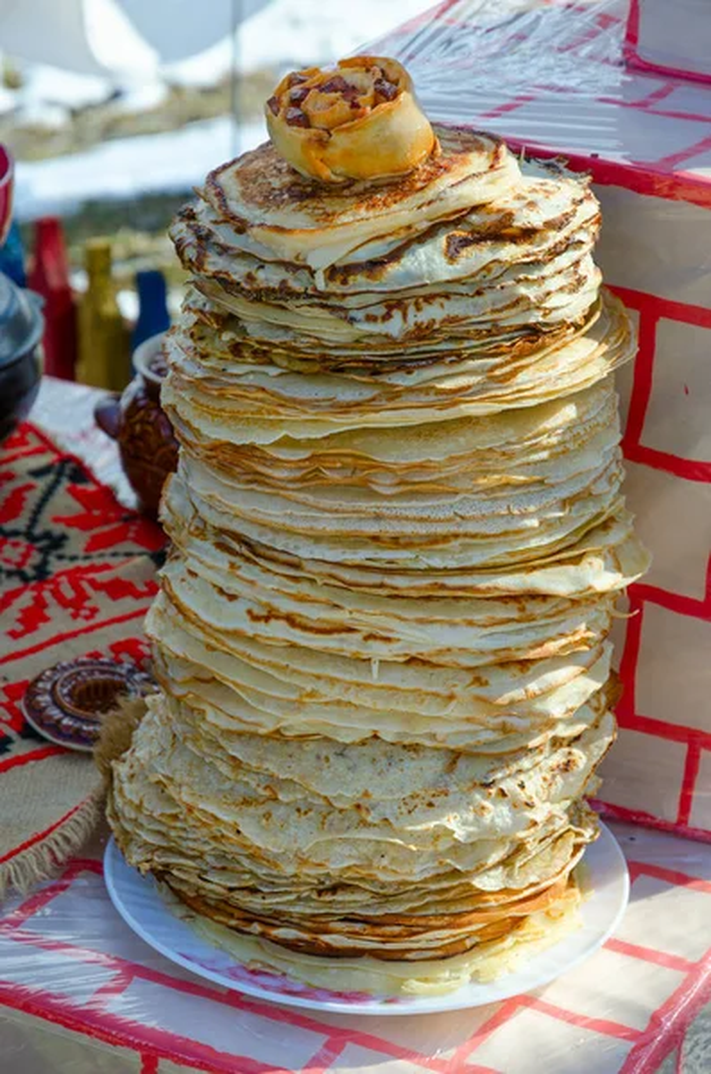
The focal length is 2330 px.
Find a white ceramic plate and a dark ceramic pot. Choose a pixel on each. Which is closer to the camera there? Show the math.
White ceramic plate: pixel (294, 994), depth ≈ 109.7 cm
Dark ceramic pot: pixel (142, 426), depth ≈ 149.7 cm
Comparison: 109.7 < 149.7
Closer: white ceramic plate
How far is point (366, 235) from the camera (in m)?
1.004
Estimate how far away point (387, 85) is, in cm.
102.8
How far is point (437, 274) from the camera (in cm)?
99.9
